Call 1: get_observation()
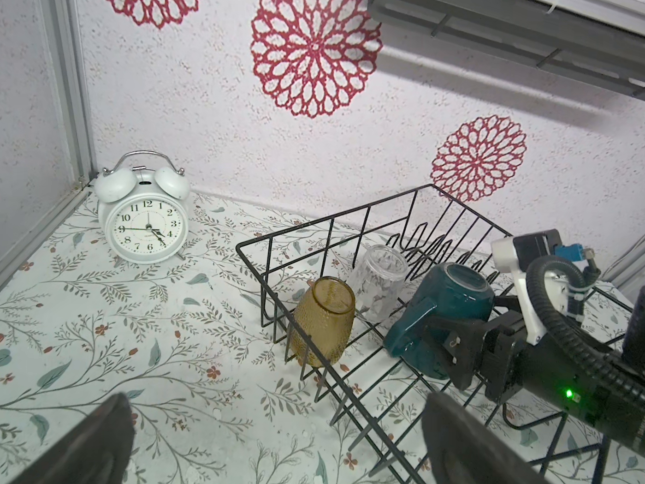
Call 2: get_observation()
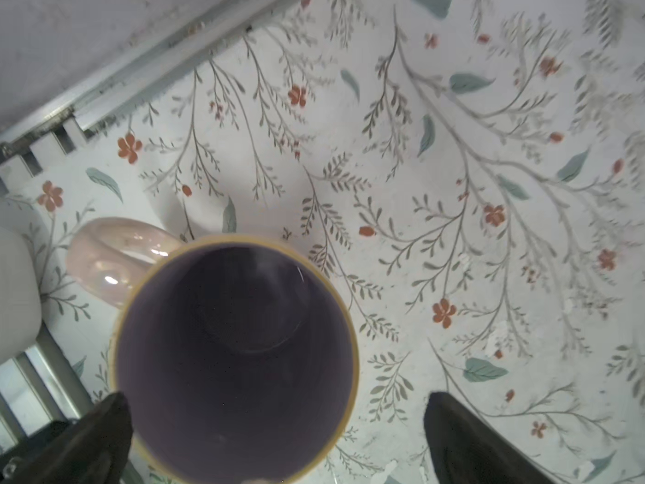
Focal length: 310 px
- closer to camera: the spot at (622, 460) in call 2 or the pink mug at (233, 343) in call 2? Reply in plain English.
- The pink mug at (233, 343) in call 2 is closest.
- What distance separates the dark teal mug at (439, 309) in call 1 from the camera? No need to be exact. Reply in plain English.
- 34 centimetres.
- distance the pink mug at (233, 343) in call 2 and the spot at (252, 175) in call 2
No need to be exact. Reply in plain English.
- roughly 11 centimetres
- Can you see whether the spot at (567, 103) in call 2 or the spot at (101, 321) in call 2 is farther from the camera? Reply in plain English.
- It would be the spot at (567, 103) in call 2.
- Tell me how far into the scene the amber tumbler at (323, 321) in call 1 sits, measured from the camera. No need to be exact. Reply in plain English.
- Close to 32 centimetres.
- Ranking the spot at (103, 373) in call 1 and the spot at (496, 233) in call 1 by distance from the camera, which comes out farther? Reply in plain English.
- I'd go with the spot at (496, 233) in call 1.
